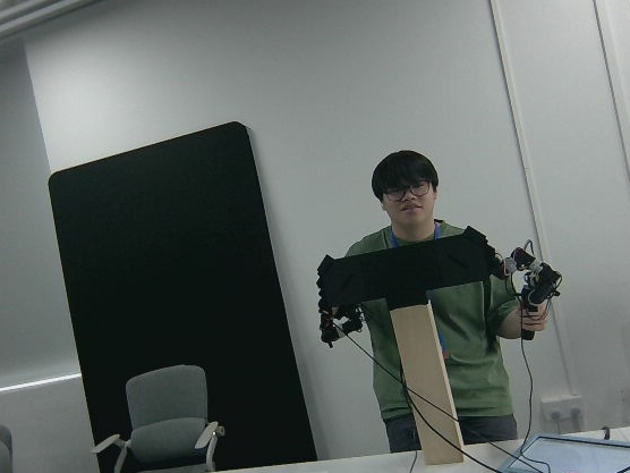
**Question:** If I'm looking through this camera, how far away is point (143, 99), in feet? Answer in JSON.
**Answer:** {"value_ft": 9.2}

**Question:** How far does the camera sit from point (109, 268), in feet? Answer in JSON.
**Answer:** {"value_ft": 9.1}

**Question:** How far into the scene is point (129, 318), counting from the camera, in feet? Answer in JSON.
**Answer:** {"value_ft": 9.0}

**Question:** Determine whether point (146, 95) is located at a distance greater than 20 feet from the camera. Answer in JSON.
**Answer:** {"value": false}

